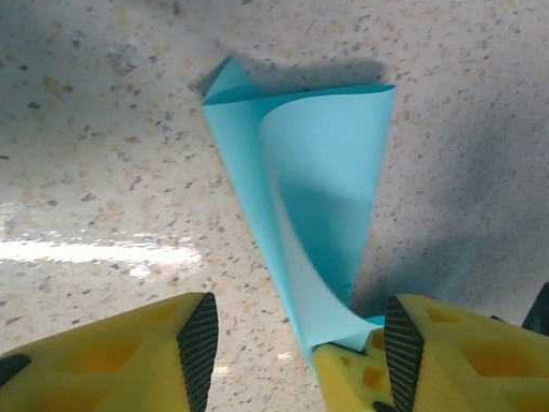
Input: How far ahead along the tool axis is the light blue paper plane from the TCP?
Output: around 73 mm
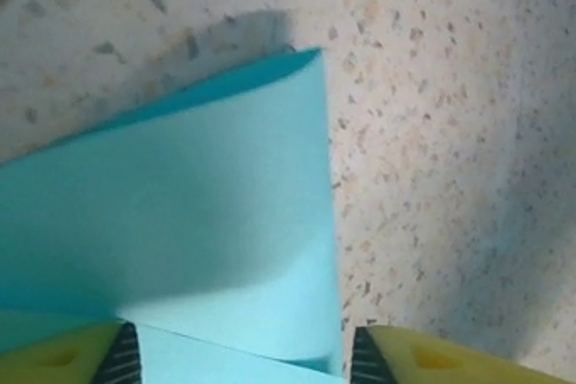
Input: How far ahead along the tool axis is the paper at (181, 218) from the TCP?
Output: around 12 mm
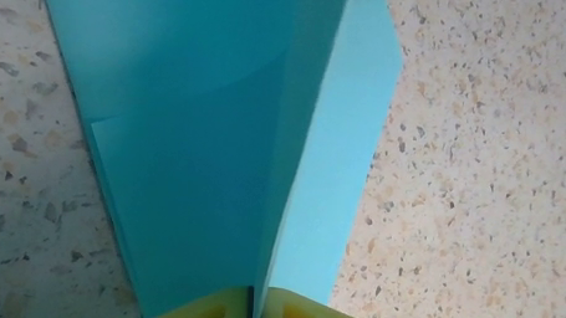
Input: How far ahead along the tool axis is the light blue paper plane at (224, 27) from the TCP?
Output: around 51 mm
